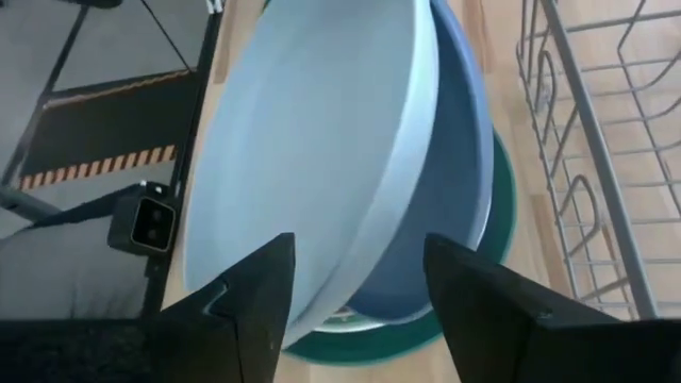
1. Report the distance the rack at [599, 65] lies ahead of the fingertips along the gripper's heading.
8.9 in
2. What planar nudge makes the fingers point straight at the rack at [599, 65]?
8.6 in to the right, 2.1 in up
